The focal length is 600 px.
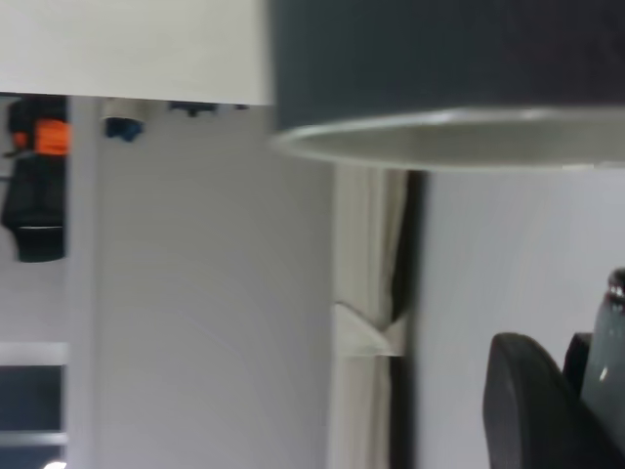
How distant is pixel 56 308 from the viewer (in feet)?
11.847

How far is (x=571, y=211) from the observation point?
2.137 feet

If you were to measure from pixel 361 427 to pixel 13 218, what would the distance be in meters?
2.413

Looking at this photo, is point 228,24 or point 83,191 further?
point 83,191

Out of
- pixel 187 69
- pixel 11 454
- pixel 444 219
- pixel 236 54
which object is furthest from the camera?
pixel 11 454

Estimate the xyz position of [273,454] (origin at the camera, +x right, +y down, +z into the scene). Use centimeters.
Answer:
(-11.2, 52.8, 148.7)

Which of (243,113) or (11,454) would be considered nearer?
(243,113)

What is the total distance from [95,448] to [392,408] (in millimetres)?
724

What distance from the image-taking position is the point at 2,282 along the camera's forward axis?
3555 millimetres

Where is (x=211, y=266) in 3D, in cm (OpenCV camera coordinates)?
(-26.1, 6.0, 144.6)

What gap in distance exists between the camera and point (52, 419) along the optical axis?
16.285 feet

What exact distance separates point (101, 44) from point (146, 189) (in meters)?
1.035

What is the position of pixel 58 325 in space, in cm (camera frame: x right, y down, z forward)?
(-156.9, 50.7, 362.9)

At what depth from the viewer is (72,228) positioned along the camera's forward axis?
1.401 meters

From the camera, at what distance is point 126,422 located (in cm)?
143.0

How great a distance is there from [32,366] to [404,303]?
14.752 ft

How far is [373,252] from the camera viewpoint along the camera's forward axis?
46.50 inches

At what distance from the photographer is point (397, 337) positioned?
1186 mm

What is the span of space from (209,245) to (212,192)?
12.7 cm

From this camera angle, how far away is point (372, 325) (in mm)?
1180

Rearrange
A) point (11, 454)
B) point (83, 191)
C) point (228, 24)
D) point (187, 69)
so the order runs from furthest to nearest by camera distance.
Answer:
point (11, 454), point (83, 191), point (187, 69), point (228, 24)

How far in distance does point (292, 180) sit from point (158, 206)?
325 millimetres

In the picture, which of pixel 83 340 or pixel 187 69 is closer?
pixel 187 69
